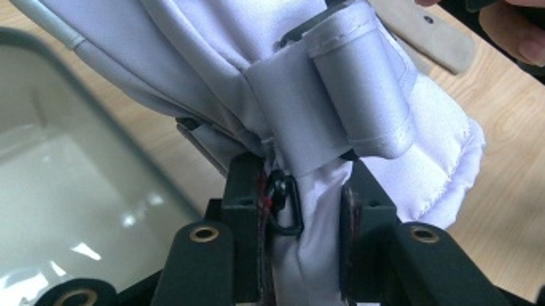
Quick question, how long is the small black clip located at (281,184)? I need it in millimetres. Approximately 16 millimetres.
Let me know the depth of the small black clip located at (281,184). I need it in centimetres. That's 8.6 centimetres.
